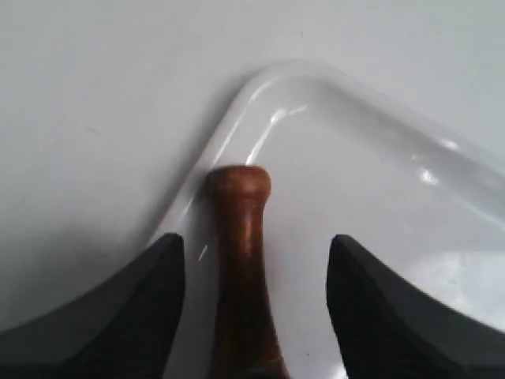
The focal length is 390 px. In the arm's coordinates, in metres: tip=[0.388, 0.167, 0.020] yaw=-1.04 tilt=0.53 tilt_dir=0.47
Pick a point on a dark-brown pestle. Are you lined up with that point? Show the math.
Dark-brown pestle: at (241, 268)
Where the gripper would land: (255, 280)
Gap right in the picture ≈ -0.005 m
Gap up in the picture ≈ 0.004 m
Picture right, in the arm's axes = (cos(yaw), sin(yaw)) = (cos(-1.04), sin(-1.04)) = (0.506, -0.862)
Picture up, in the arm's axes = (-sin(yaw), cos(yaw)) = (0.862, 0.506)
Move = gap right · picture right + gap up · picture up = -0.005 · (0.506, -0.862) + 0.004 · (0.862, 0.506) = (0.001, 0.006) m
New position = tip + move = (0.388, 0.167) + (0.001, 0.006) = (0.389, 0.173) m
Distance to move = √(0.001² + 0.006²) = 0.006 m
Lined up (within 0.02 m)? 0.006 < 0.02, so yes
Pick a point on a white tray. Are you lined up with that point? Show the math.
White tray: at (371, 158)
Where the gripper would land: (255, 280)
Gap right in the picture ≈ 0.049 m
Gap up in the picture ≈ 0.048 m
Picture right, in the arm's axes = (cos(yaw), sin(yaw)) = (cos(-1.04), sin(-1.04)) = (0.506, -0.862)
Picture up, in the arm's axes = (-sin(yaw), cos(yaw)) = (0.862, 0.506)
Move = gap right · picture right + gap up · picture up = 0.049 · (0.506, -0.862) + 0.048 · (0.862, 0.506) = (0.066, -0.018) m
New position = tip + move = (0.388, 0.167) + (0.066, -0.018) = (0.454, 0.149) m
Distance to move = √(0.066² + (-0.018)²) = 0.068 m
Lined up (within 0.02 m)? 0.068 ≥ 0.02, so no
